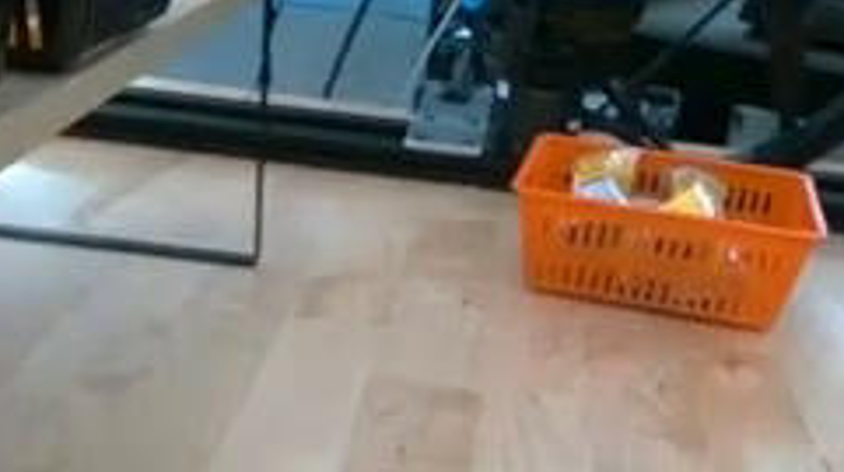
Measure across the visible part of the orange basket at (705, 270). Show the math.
Real size ~ 14.5 cm
Opposite edges: (518, 206), (811, 257)
Size in the image = sqrt((811 - 518)**2 + (257 - 206)**2) = 297 px
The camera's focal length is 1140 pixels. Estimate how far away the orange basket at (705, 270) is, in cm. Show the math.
Depth = focal length * real size / size in the image = 1140 * 14.5 / 297 = 55.7 cm
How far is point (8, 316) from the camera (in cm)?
51.9
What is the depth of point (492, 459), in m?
0.442
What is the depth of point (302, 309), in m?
0.551
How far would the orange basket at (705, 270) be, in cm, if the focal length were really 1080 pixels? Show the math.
Depth = focal length * real size / size in the image = 1080 * 14.5 / 297 = 52.7 cm
